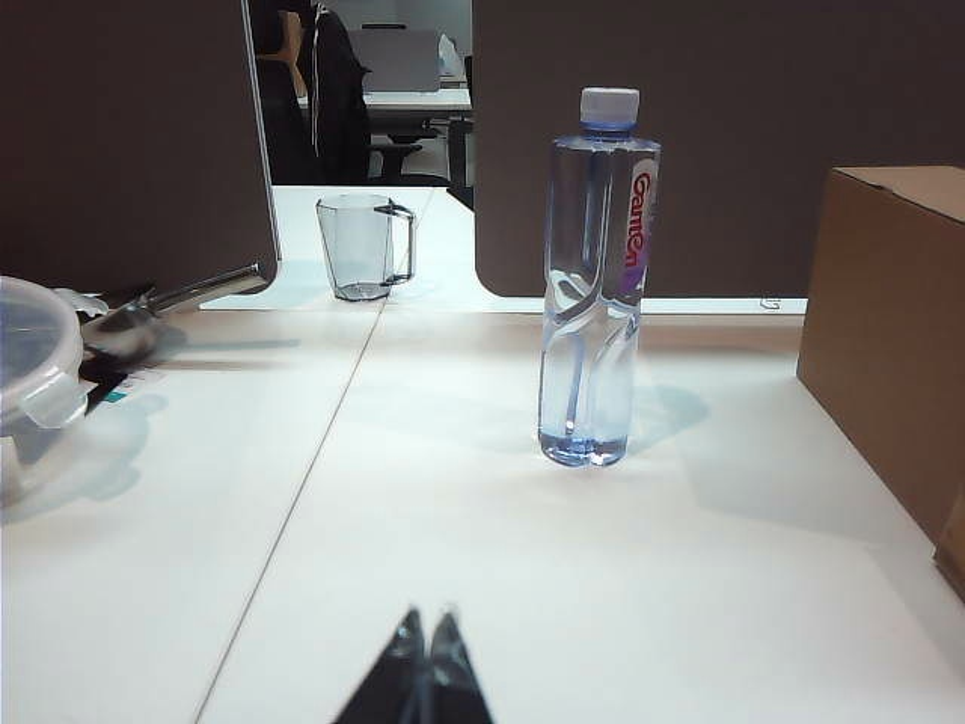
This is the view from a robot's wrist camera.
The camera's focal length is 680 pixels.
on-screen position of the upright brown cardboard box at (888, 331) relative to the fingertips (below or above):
above
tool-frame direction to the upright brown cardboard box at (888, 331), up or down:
down
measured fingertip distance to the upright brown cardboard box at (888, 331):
42.8 centimeters
